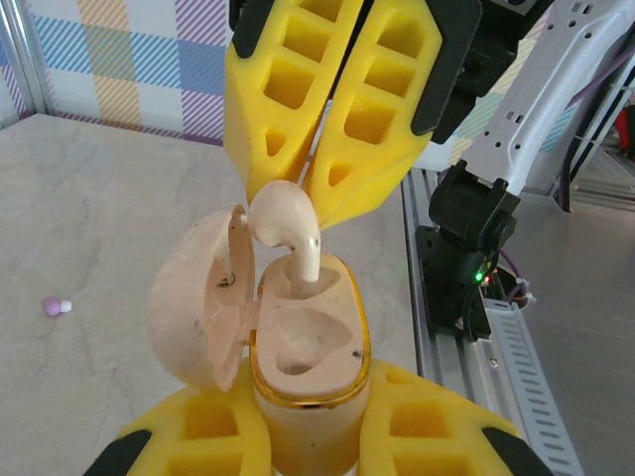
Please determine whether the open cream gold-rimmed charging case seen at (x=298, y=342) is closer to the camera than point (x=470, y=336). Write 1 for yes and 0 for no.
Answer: 1
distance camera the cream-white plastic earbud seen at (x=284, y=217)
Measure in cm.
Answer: 7.7 cm.
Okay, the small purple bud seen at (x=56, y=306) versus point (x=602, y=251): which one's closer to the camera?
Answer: The small purple bud seen at (x=56, y=306).
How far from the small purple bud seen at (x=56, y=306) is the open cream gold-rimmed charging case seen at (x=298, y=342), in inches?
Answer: 15.6 in.
